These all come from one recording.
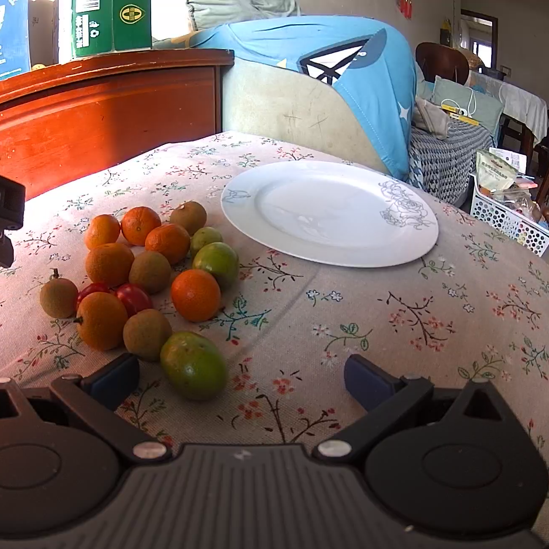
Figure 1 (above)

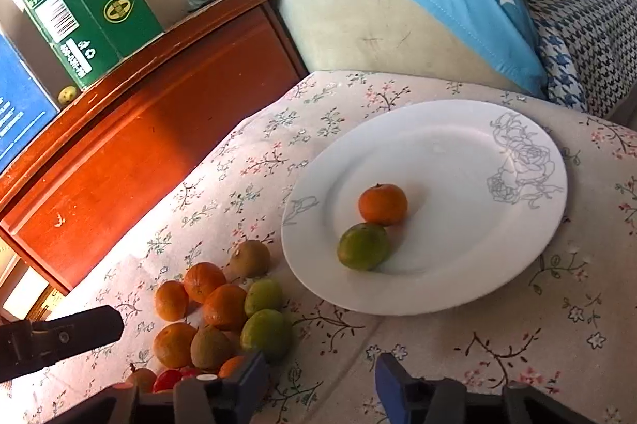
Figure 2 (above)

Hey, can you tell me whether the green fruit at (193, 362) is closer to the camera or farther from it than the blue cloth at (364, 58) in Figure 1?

closer

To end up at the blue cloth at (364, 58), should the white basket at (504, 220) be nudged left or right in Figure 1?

left

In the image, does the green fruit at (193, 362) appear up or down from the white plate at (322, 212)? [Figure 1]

down

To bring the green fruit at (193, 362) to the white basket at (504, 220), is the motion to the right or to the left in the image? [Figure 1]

right

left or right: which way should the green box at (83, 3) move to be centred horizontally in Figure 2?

right

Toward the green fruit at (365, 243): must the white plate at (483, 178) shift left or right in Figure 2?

left

